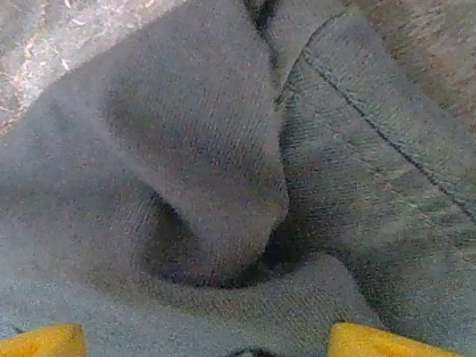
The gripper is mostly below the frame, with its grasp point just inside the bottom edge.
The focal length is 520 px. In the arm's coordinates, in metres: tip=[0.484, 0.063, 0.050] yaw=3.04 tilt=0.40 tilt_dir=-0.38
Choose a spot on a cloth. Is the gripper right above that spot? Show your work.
Cloth: at (239, 183)
Where the gripper would land: (219, 325)
Gap right in the image ≈ 0.002 m
Gap up in the image ≈ 0.027 m
Image right, in the arm's axes = (cos(yaw), sin(yaw)) = (cos(3.04), sin(3.04)) = (-0.995, 0.101)
Image up, in the arm's axes = (-sin(yaw), cos(yaw)) = (-0.101, -0.995)
Move = gap right × image right + gap up × image up = 0.002 × (-0.995, 0.101) + 0.027 × (-0.101, -0.995) = (-0.005, -0.027) m
Target = tip + move = (0.484, 0.063) + (-0.005, -0.027) = (0.479, 0.036) m
Length of the move = √((-0.005)² + (-0.027)²) = 0.027 m
Lined up (within 0.02 m)? 0.027 ≥ 0.02, so no
